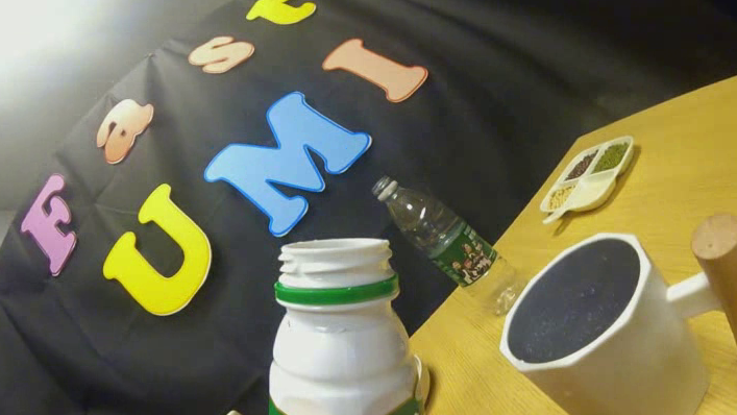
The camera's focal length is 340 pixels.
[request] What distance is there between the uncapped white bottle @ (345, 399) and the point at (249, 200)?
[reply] roughly 71.8 cm
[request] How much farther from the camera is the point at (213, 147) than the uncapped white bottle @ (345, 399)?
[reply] roughly 69.2 cm
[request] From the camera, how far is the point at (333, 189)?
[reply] roughly 76.2 cm
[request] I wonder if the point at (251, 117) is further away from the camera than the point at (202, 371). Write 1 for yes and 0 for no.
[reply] 1
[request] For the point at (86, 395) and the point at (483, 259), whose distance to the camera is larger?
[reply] the point at (86, 395)
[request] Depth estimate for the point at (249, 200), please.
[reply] roughly 74.3 cm
